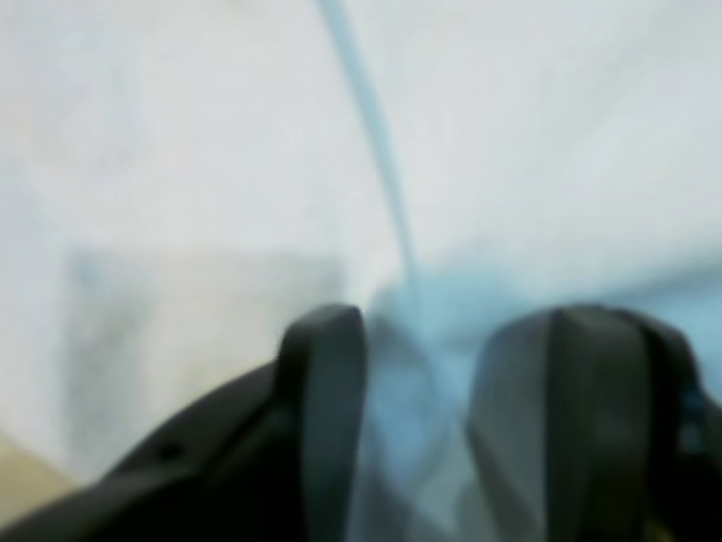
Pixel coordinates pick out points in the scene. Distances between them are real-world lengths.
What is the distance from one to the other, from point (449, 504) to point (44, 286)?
0.257 feet

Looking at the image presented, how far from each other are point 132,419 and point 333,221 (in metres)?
0.051

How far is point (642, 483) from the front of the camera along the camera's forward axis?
0.264 feet

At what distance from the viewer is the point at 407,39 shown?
123 millimetres

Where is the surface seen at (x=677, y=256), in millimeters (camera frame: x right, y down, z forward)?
(50, -2, 119)

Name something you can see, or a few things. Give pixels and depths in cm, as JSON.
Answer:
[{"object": "shirt", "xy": [703, 15], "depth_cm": 11.3}]

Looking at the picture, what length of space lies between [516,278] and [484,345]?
1.2 cm

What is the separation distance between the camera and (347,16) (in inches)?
4.91

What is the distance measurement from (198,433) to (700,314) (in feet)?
0.258

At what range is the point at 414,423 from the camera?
13.3cm

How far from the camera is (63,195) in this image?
5.52 inches

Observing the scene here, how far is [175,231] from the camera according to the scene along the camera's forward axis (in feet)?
0.451

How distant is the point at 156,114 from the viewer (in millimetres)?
134

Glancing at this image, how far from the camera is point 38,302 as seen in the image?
0.145 m

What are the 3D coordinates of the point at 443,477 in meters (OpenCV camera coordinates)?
(0.014, 0.035, 0.133)
